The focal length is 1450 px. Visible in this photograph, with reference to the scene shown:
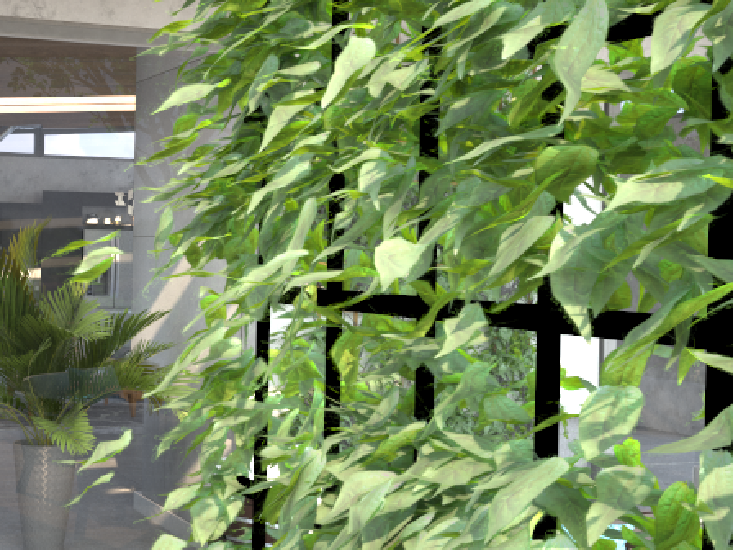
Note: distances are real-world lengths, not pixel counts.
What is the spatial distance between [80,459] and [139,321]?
0.70m

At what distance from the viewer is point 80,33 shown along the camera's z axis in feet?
22.1

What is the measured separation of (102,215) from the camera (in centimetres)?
685

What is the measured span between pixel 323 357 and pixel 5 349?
523 cm

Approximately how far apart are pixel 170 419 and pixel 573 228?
6.18 m

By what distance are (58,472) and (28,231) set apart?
113cm

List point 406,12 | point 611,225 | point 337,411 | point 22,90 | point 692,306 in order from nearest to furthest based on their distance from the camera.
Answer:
point 692,306
point 611,225
point 406,12
point 337,411
point 22,90

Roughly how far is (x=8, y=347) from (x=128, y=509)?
97cm

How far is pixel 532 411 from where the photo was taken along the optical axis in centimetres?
122

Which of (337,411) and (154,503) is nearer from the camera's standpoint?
(337,411)

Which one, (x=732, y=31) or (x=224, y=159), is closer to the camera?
(x=732, y=31)

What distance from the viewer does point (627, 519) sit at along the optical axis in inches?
40.3

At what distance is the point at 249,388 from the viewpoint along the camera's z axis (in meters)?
1.58

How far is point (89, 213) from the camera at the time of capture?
6.82 meters

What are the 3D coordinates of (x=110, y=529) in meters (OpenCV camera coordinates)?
(-1.22, 1.21, 6.90)

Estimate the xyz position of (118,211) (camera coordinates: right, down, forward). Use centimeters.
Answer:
(-118, -30, 688)

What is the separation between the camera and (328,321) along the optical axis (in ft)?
4.69

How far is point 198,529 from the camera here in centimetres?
169

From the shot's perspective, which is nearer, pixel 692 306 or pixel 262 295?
pixel 692 306

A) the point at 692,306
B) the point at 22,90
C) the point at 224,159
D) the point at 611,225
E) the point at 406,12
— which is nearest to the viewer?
the point at 692,306

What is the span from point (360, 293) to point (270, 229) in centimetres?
17

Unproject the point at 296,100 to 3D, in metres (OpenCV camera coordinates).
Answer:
(-0.06, -0.16, 1.31)

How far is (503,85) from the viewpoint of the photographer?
41.2 inches
